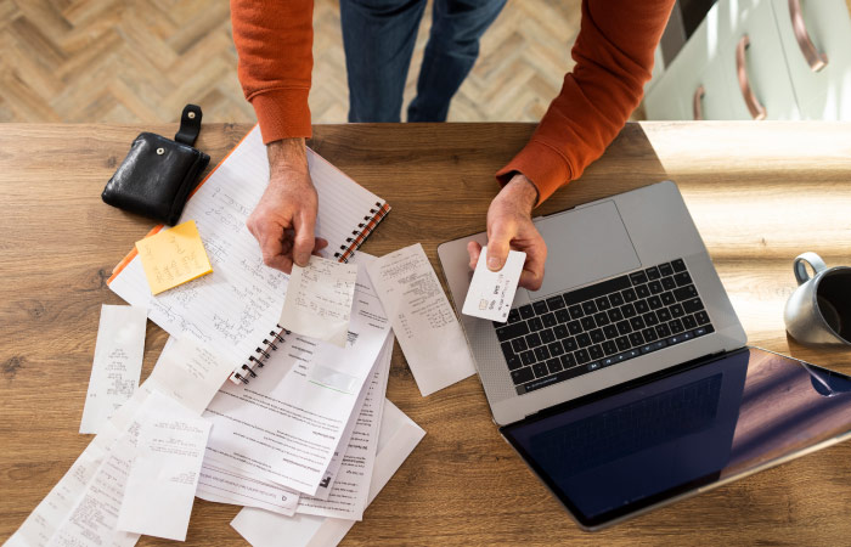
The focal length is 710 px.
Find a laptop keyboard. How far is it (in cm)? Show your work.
Pixel: (601, 325)
Endpoints: (503, 354), (698, 295)
Apparent span = sqrt((698 - 503)^2 + (354 - 295)^2) = 204 px
Actual span: about 26.2 cm
Distance = focal length * actual span / apparent span = 710 * 26.2 / 204 = 91.2 cm
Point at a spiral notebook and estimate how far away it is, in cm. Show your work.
Pixel: (238, 258)
Endpoints: (168, 331), (338, 170)
Apparent span = sqrt((338 - 168)^2 + (331 - 170)^2) = 234 px
Actual span: about 30.5 cm
Distance = focal length * actual span / apparent span = 710 * 30.5 / 234 = 92.5 cm
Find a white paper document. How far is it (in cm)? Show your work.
Pixel: (299, 401)
Endpoints: (236, 469), (379, 302)
Apparent span = sqrt((379 - 236)^2 + (469 - 302)^2) = 220 px
Actual span: about 27.5 cm
Distance = focal length * actual span / apparent span = 710 * 27.5 / 220 = 88.8 cm
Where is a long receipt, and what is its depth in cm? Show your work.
Pixel: (422, 319)
Endpoints: (393, 252), (451, 384)
Apparent span = sqrt((451 - 393)^2 + (384 - 252)^2) = 144 px
Actual span: about 18.8 cm
Distance = focal length * actual span / apparent span = 710 * 18.8 / 144 = 92.7 cm
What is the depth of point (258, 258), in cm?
92.6
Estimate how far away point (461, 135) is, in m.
0.999
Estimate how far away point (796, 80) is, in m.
1.209
